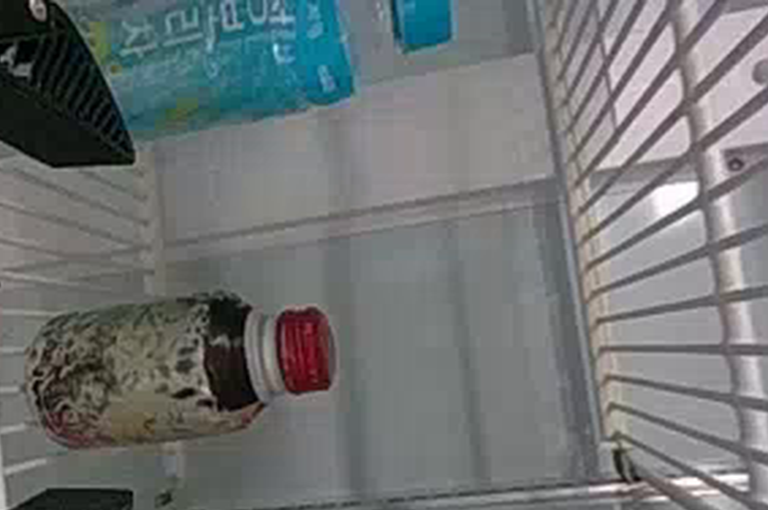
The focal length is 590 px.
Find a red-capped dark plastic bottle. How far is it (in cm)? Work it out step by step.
Pixel: (161, 373)
Edges: (25, 389), (331, 347)
Size in pixels = √((331 − 25)² + (389 − 347)²) = 309 px
True size ≈ 13.4 cm
Depth = focal length × true size / size in pixels = 590 × 13.4 / 309 = 25.6 cm
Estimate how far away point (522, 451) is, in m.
0.38
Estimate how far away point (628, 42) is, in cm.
36.5
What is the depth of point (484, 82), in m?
0.38
